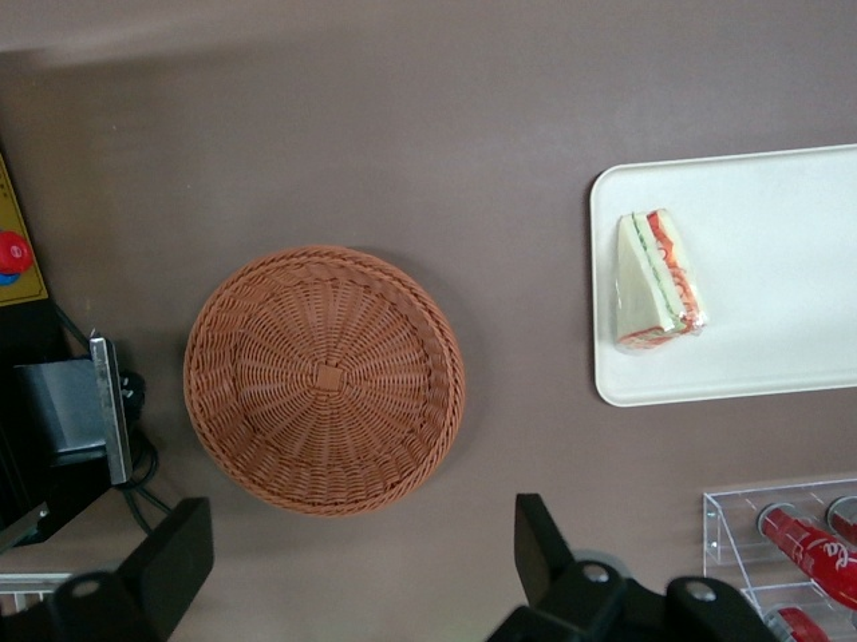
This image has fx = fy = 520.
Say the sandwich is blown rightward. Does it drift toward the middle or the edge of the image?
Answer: the edge
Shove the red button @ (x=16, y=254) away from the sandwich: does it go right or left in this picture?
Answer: left
